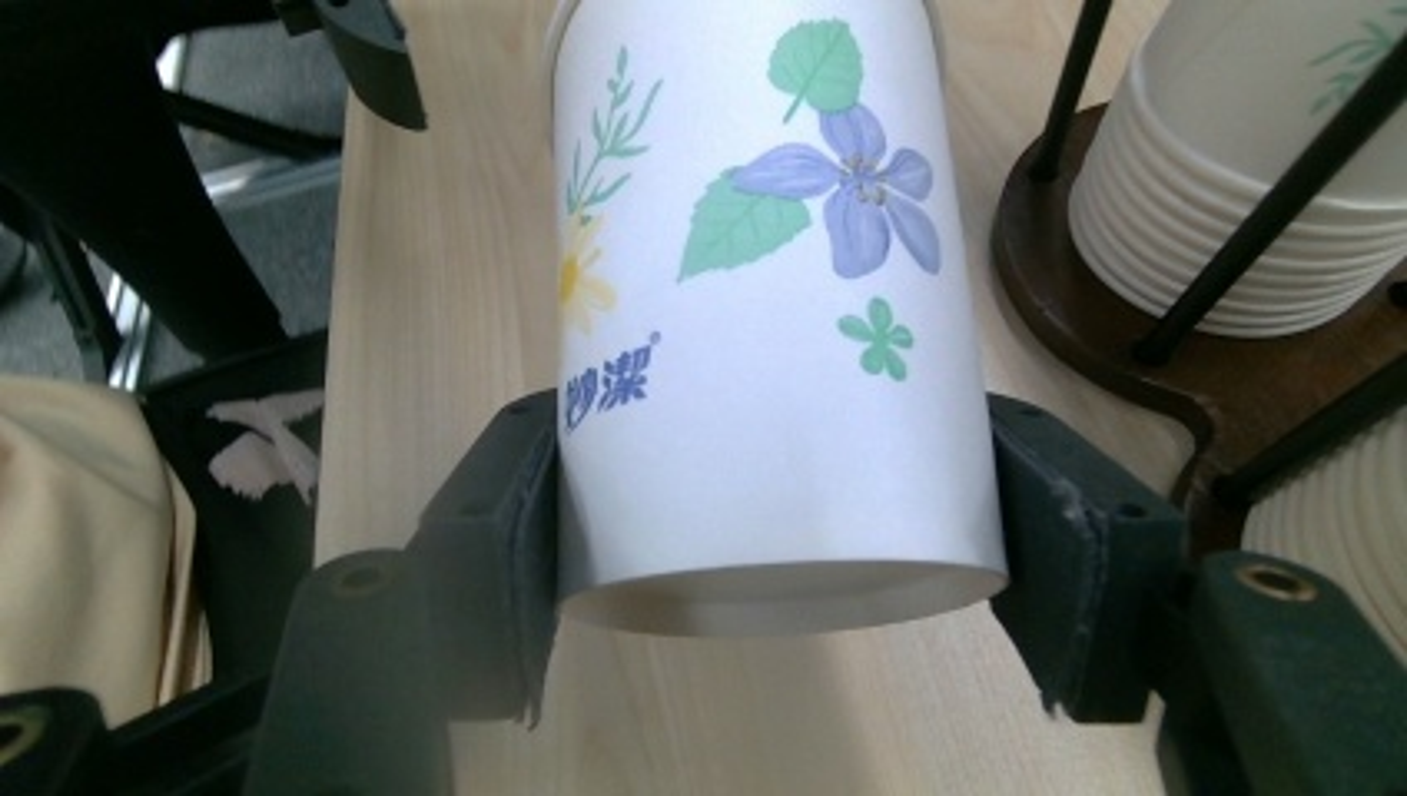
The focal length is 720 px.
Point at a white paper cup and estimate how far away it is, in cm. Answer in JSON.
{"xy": [778, 485], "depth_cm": 6.0}
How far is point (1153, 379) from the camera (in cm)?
17.5
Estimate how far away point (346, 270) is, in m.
0.245
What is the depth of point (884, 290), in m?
0.067
